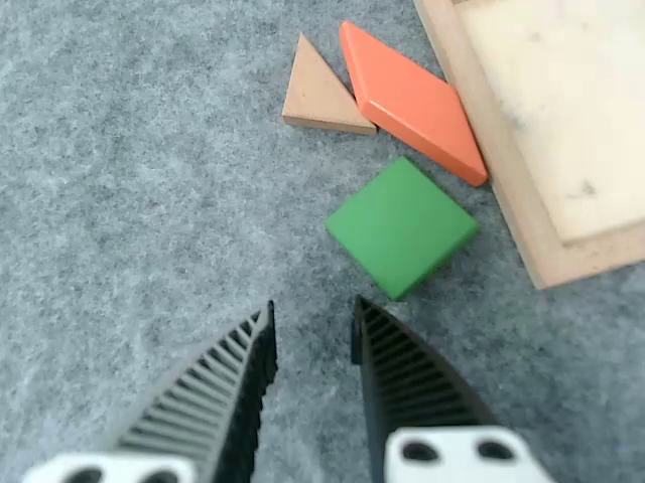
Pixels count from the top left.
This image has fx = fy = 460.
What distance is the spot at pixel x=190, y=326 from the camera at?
Looks like 15.3 cm.
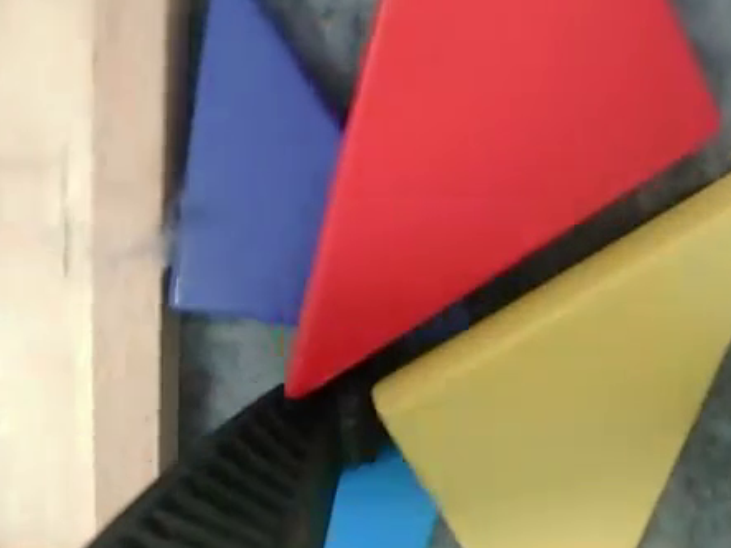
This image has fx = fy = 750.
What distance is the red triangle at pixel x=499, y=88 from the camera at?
Looks like 10.1 cm.
